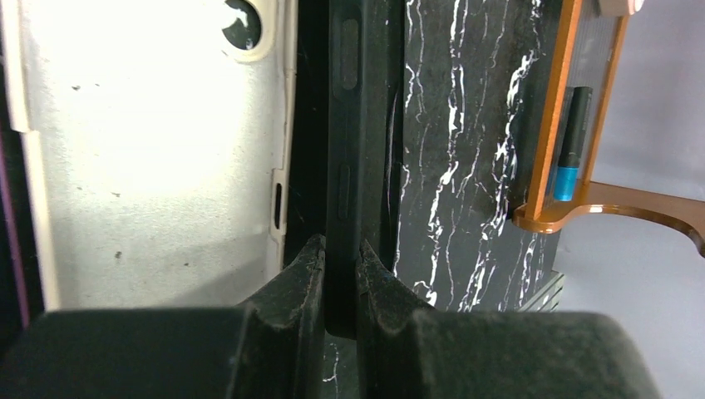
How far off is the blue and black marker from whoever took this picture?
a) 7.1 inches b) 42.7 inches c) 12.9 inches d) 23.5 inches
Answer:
c) 12.9 inches
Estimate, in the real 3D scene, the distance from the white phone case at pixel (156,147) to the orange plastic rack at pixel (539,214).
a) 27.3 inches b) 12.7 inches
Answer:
b) 12.7 inches
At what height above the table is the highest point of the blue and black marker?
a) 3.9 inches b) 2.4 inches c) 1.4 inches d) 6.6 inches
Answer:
c) 1.4 inches
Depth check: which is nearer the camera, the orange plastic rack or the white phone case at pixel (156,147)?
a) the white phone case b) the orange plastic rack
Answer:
a) the white phone case
